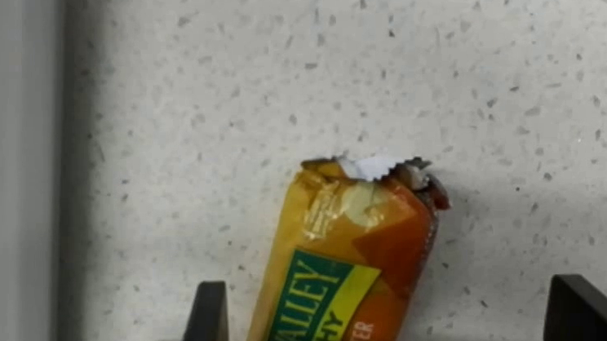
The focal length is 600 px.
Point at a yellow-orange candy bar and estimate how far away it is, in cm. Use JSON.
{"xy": [362, 205], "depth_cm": 16.2}
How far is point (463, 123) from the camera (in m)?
0.180
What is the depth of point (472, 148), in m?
0.183
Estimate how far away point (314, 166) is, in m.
0.169
